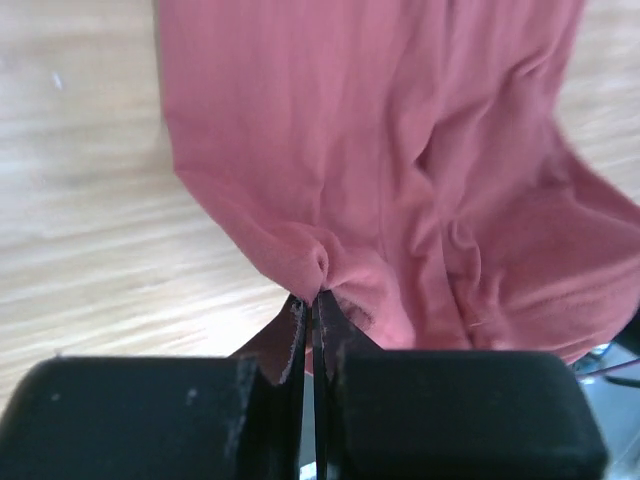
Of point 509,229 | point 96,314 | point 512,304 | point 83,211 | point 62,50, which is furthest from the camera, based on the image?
point 509,229

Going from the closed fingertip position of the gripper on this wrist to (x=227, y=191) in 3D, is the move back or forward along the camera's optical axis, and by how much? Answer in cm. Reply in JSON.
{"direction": "forward", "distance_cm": 4.8}

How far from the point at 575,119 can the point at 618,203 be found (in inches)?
3.04

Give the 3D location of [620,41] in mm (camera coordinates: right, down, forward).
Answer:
(207, -138, 268)

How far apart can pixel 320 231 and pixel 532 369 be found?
17.7 centimetres

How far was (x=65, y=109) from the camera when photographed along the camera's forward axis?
166 mm

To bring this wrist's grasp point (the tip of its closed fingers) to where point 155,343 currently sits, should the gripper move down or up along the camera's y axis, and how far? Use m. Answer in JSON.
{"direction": "down", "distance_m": 0.041}

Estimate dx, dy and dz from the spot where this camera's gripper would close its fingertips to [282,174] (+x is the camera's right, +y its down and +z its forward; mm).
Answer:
(-17, -54, 58)

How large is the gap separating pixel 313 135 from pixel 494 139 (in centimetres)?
11.8

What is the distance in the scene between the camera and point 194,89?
0.180 metres

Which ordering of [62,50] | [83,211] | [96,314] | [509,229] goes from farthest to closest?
[509,229] > [96,314] > [83,211] > [62,50]

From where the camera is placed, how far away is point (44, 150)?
0.169 m

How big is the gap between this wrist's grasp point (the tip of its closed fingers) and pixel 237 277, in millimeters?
95

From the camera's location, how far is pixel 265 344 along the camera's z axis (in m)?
0.086

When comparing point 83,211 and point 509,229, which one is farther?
point 509,229

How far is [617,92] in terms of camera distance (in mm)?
288

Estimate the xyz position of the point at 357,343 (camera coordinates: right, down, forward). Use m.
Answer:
(0.008, 0.023, 0.087)

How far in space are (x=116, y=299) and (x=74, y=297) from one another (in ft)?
0.064

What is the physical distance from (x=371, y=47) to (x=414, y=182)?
78 mm

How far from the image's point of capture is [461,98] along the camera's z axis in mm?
232

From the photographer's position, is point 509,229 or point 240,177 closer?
point 240,177

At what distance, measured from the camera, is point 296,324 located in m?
0.100

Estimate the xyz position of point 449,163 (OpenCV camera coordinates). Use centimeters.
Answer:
(7.8, -4.8, 23.8)

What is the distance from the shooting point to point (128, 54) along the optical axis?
0.166 m

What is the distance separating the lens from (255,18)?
0.177 metres

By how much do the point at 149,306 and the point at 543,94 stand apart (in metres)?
0.273

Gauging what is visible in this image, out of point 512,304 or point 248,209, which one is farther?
point 512,304
